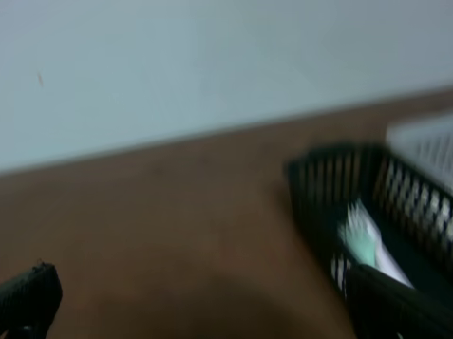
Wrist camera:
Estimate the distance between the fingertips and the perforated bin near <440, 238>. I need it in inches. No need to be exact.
Straight-line range from the fingertips to the perforated bin near <440, 238>: 12 in.
